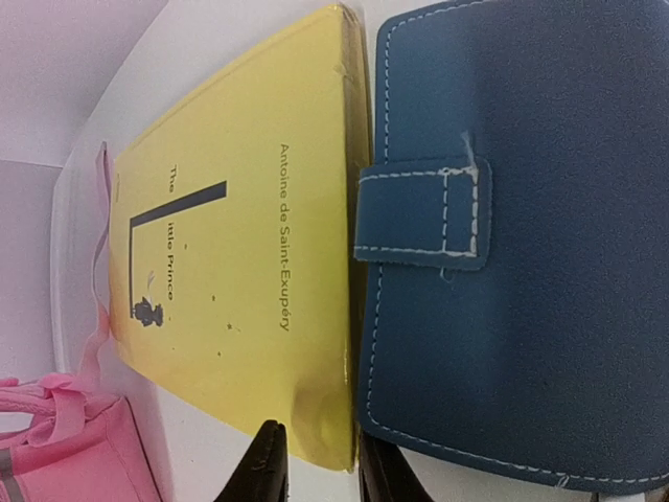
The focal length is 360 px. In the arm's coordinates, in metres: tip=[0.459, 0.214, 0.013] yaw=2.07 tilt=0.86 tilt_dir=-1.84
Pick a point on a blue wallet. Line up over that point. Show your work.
Blue wallet: pixel (512, 240)
Spot straight below the gripper: (335, 431)
Error right in the picture: about 0.049 m
Error up in the picture: about 0.051 m
Picture right, in the arm's axes = (cos(yaw), sin(yaw)) = (cos(2.07), sin(2.07)) = (-0.479, 0.878)
Picture up, in the arm's axes = (-sin(yaw), cos(yaw)) = (-0.878, -0.479)
Move = error right * picture right + error up * picture up = 0.049 * (-0.479, 0.878) + 0.051 * (-0.878, -0.479) = (-0.068, 0.019) m
New position = tip + move = (0.459, 0.214) + (-0.068, 0.019) = (0.391, 0.233) m
Distance to move = sqrt((-0.068)^2 + 0.019^2) = 0.071 m
Already lined up (within 0.02 m)? 0.071 >= 0.02, so no
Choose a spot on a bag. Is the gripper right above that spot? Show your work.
Bag: pixel (77, 452)
Spot straight below the gripper: (335, 431)
Error right in the picture: about -0.189 m
Error up in the picture: about -0.076 m
Picture right, in the arm's axes = (cos(yaw), sin(yaw)) = (cos(2.07), sin(2.07)) = (-0.479, 0.878)
Picture up, in the arm's axes = (-sin(yaw), cos(yaw)) = (-0.878, -0.479)
Move = error right * picture right + error up * picture up = -0.189 * (-0.479, 0.878) + (-0.076) * (-0.878, -0.479) = (0.157, -0.130) m
New position = tip + move = (0.459, 0.214) + (0.157, -0.130) = (0.616, 0.084) m
Distance to move = sqrt(0.157^2 + (-0.130)^2) = 0.204 m
Lined up (within 0.02 m)? 0.204 >= 0.02, so no
